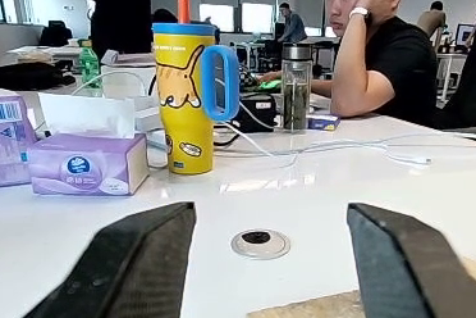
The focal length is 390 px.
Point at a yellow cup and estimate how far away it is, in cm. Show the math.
Location: (183, 55)
Edges: (195, 25), (195, 173)
Size in the image = 173 − 25 = 148 px
Actual size ≈ 20.5 cm
Depth = focal length × actual size ÷ size in the image = 390 × 20.5 ÷ 148 = 54.0 cm
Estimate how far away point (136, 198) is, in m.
0.488
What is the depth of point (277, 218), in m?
0.445
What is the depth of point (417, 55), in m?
1.032
